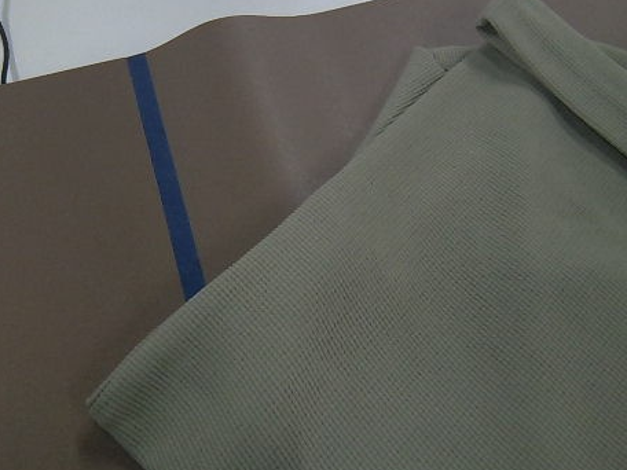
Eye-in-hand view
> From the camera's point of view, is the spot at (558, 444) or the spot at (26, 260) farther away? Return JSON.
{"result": "spot at (26, 260)"}
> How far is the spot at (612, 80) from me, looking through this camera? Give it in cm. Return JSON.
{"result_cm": 32.8}
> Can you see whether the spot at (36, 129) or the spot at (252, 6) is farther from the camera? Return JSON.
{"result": "spot at (252, 6)"}
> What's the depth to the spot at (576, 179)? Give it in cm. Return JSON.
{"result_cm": 30.8}
